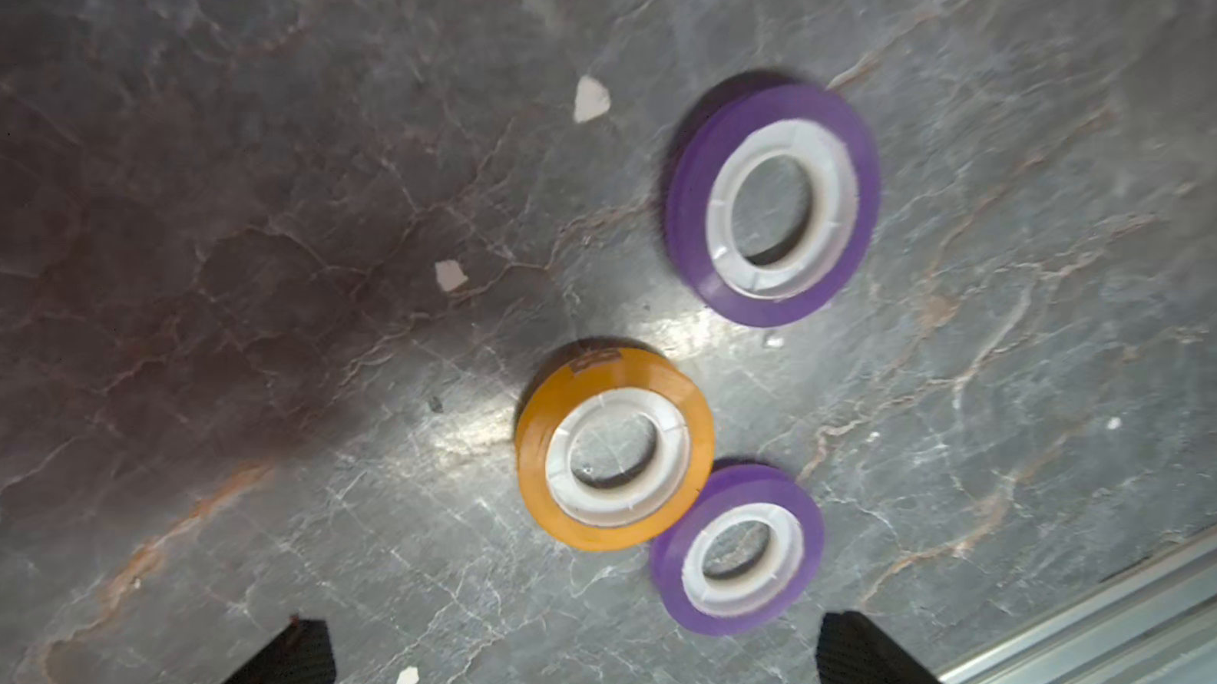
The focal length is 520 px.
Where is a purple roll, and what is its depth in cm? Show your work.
Pixel: (748, 494)
Edges: (679, 622), (798, 486)
Apparent size = √((798 − 679)² + (622 − 486)²) = 181 px
Physical size ≈ 5.4 cm
Depth = focal length × physical size / apparent size = 520 × 5.4 / 181 = 15.5 cm
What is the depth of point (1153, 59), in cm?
14.1
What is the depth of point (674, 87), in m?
0.117
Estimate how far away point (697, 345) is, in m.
0.140
